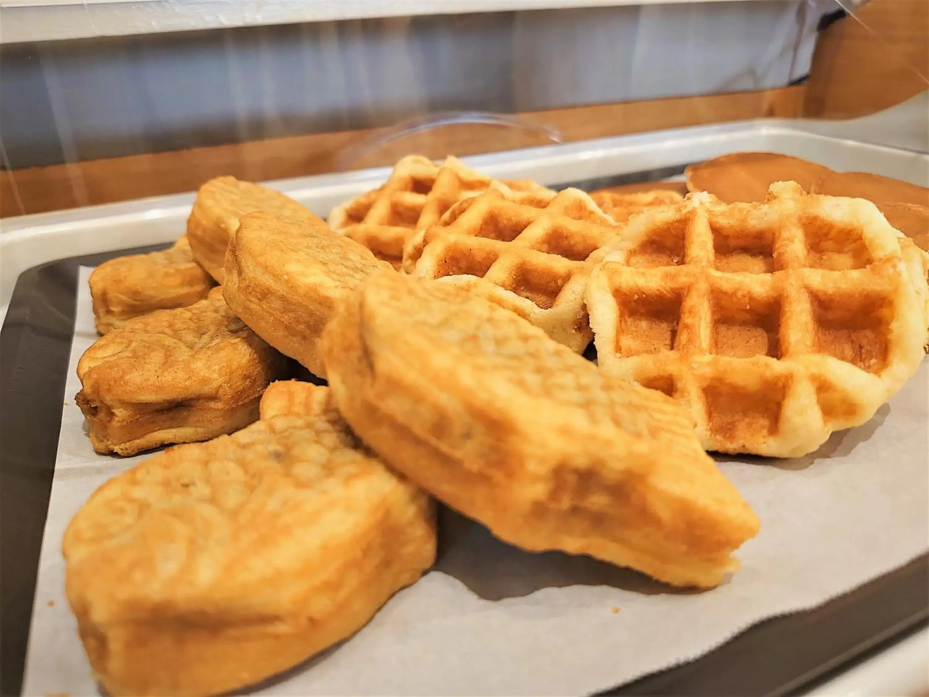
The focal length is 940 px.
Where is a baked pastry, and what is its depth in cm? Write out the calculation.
Pixel: (530, 431)
Opposite edges: (330, 323), (735, 546)
Span in pixels = √((735 - 330)² + (546 - 323)²) = 462 px
Actual span ≈ 12.5 cm
Depth = focal length × actual span / span in pixels = 940 × 12.5 / 462 = 25.4 cm
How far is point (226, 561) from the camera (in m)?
0.238
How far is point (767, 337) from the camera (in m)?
0.339
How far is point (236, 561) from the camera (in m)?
0.239
